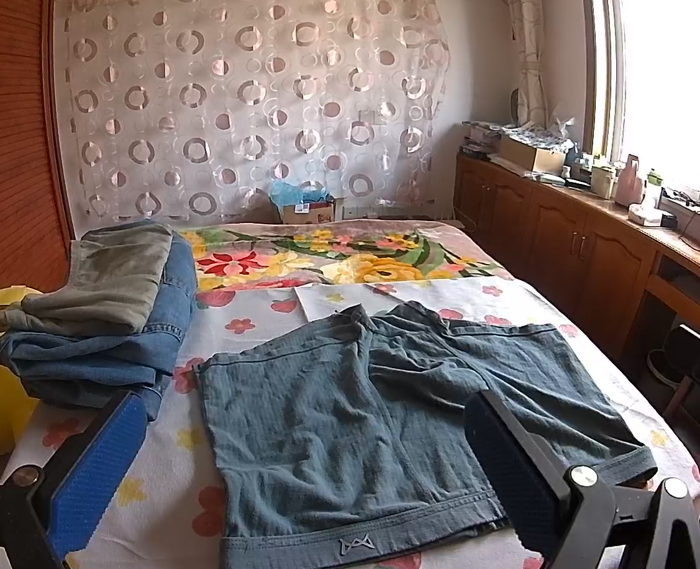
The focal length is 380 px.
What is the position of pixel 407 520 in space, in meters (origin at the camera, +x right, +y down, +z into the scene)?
(0.044, 0.159, 0.225)

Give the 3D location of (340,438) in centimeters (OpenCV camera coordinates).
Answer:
(-0.6, 12.5, 29.6)

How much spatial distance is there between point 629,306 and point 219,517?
1526mm

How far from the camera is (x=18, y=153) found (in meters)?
0.695

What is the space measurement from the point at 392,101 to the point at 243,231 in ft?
3.944

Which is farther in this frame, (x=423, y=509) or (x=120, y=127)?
(x=120, y=127)

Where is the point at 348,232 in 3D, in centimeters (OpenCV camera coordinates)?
(-0.3, -20.1, 147.3)

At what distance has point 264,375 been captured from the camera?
36.1 cm

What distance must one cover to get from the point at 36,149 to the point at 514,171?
1.996 m

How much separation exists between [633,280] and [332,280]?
1.130 m

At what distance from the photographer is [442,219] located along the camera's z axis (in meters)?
2.360

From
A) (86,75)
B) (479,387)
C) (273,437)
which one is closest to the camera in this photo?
(273,437)

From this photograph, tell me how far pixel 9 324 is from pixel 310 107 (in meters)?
1.947

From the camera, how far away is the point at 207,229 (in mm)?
1374

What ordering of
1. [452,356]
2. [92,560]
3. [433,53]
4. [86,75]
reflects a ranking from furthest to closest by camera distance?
[433,53] → [86,75] → [452,356] → [92,560]

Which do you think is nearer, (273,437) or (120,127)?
(273,437)

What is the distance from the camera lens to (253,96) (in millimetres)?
1802

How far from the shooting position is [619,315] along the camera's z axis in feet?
4.095

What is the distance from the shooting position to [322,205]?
1.959 m

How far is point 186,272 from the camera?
0.397 metres

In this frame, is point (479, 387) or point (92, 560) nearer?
point (92, 560)

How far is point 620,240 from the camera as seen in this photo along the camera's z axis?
120.8cm

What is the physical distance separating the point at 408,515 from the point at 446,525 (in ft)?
0.094
